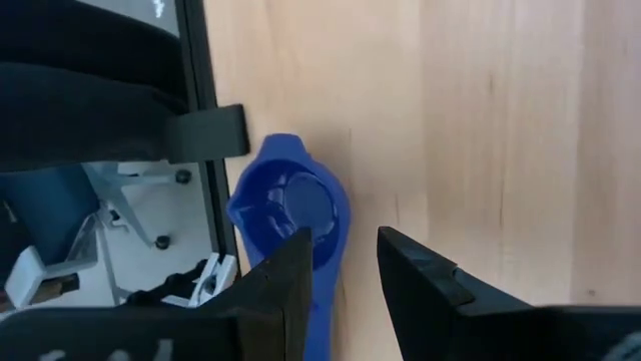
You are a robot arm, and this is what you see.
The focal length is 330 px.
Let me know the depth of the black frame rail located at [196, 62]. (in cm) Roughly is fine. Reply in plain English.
Approximately 17 cm.
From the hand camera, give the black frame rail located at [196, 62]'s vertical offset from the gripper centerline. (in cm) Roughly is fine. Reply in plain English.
5 cm up relative to the gripper axis.
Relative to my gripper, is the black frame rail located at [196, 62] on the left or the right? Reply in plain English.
Should be left.
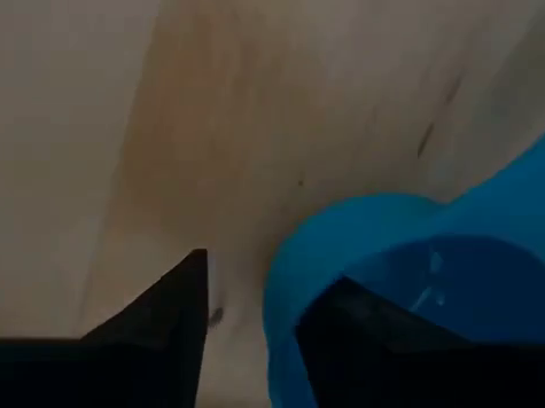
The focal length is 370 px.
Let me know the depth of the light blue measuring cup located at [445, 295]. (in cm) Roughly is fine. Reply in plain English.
Approximately 11 cm.
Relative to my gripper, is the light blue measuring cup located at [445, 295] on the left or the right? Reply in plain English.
Should be right.
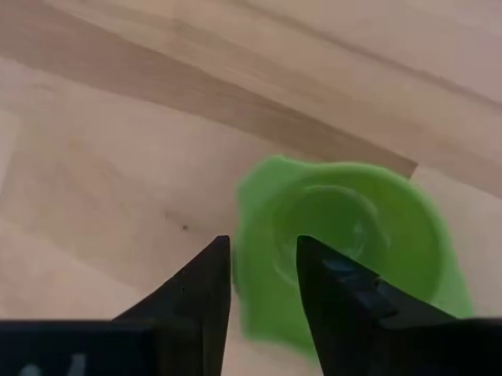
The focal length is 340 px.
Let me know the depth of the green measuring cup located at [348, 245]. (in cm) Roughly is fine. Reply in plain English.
Approximately 13 cm.
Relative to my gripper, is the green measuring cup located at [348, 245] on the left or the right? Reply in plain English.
Should be right.
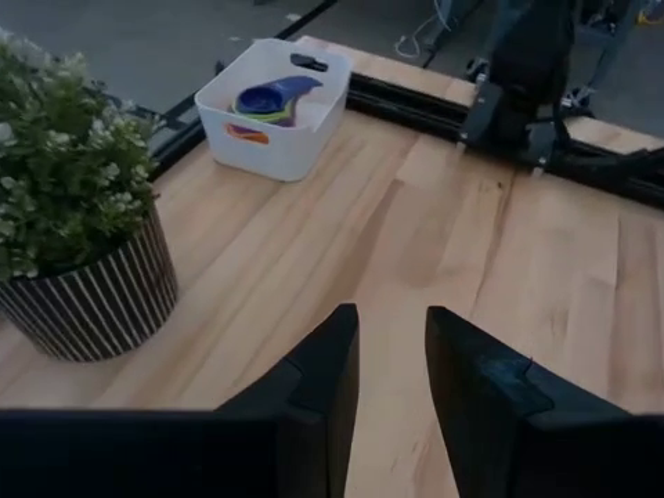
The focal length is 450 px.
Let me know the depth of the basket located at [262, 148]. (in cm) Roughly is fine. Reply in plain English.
Approximately 51 cm.
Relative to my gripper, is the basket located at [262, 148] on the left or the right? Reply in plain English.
Should be left.
